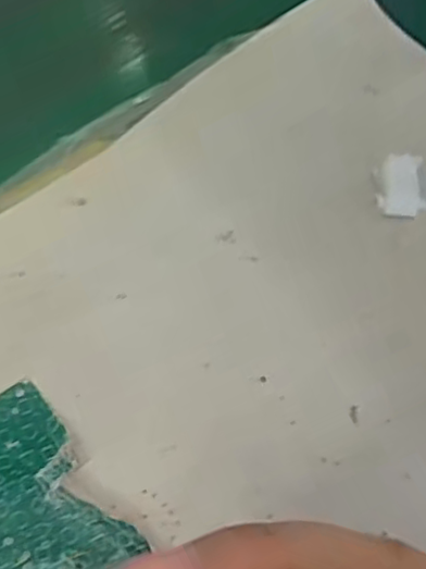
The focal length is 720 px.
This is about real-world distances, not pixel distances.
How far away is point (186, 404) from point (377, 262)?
14.7cm

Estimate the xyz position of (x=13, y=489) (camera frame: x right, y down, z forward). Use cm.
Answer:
(-9.7, 9.8, 33.0)

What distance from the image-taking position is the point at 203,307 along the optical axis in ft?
1.316

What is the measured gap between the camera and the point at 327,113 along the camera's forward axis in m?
0.488

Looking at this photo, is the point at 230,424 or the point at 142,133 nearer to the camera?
the point at 230,424

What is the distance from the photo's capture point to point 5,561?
0.313m

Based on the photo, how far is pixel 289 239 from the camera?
43.8cm

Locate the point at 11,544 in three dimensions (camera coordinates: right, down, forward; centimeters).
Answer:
(-9.5, 12.2, 31.7)

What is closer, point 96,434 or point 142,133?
point 96,434

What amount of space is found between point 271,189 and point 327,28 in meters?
0.111

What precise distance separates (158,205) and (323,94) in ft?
0.430

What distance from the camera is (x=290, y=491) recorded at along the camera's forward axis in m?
0.354

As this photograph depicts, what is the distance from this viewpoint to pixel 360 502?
0.356 m

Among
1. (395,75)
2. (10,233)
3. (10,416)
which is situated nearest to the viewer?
(10,416)

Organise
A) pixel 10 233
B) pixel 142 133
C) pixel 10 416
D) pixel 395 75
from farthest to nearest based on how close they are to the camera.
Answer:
pixel 395 75 → pixel 142 133 → pixel 10 233 → pixel 10 416

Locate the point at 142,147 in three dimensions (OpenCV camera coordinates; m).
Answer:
(-0.043, -0.077, 0.449)

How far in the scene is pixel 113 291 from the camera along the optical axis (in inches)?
15.69

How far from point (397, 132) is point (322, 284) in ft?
0.383

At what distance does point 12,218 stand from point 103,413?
0.125 metres

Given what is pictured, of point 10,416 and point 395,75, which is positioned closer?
point 10,416

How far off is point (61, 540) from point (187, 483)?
0.069 meters

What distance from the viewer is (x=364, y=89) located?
498 mm

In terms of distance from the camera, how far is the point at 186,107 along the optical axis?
470 millimetres
